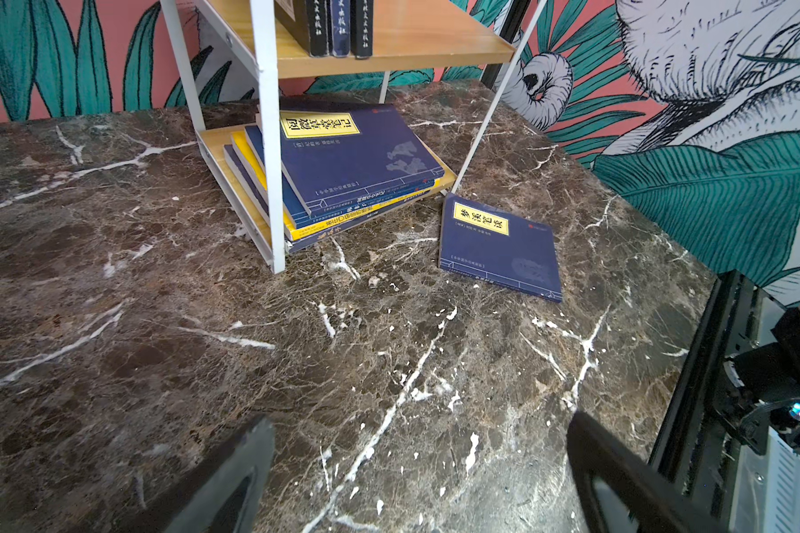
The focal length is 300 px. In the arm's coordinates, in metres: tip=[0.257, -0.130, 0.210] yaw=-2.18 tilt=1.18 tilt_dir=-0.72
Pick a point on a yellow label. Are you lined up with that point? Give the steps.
Yellow label: at (481, 218)
Where the gripper would land if lowered vertically: (351, 491)
Error right in the picture ≈ 0.158 m
Error up in the picture ≈ 0.322 m
Picture right, in the arm's axes = (cos(yaw), sin(yaw)) = (cos(-2.18), sin(-2.18)) = (-0.572, -0.820)
Picture up, in the arm's axes = (-sin(yaw), cos(yaw)) = (0.820, -0.572)
Move = error right · picture right + error up · picture up = 0.158 · (-0.572, -0.820) + 0.322 · (0.820, -0.572) = (0.174, -0.314) m
Goal = tip + move = (0.257, -0.130) + (0.174, -0.314) = (0.431, -0.444) m
Distance to move = √(0.174² + (-0.314)²) = 0.359 m
Lined up (within 0.02 m)? 0.359 ≥ 0.02, so no
